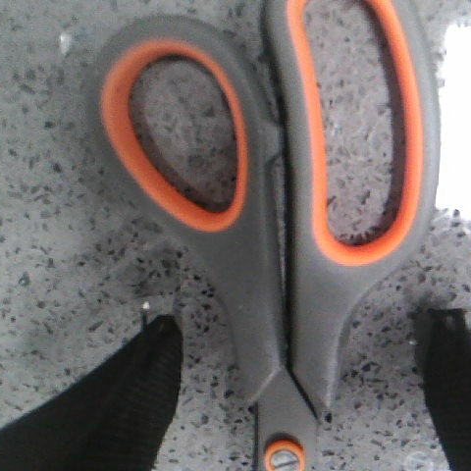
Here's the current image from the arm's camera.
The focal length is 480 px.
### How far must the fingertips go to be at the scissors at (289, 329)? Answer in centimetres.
0.7 cm

